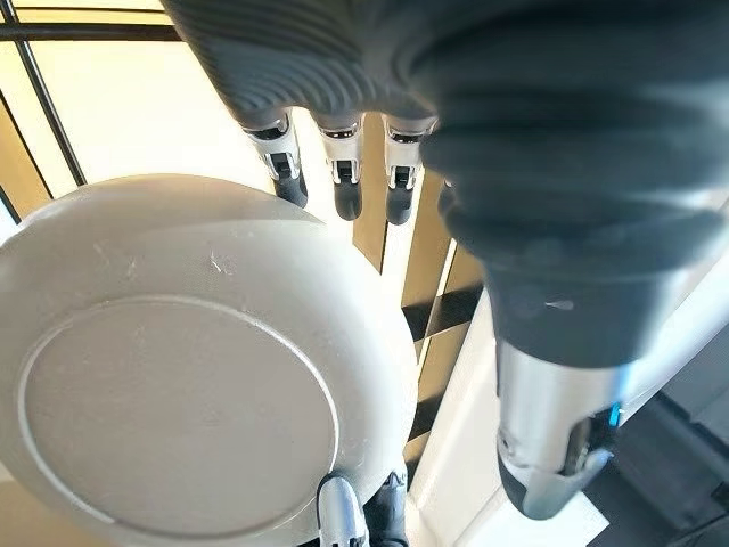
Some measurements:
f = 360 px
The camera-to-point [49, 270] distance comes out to 10 centimetres.
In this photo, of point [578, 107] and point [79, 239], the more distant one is point [79, 239].
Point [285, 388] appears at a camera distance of 12 centimetres.
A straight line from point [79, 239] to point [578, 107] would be 12 centimetres long.
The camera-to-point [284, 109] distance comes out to 9 centimetres.
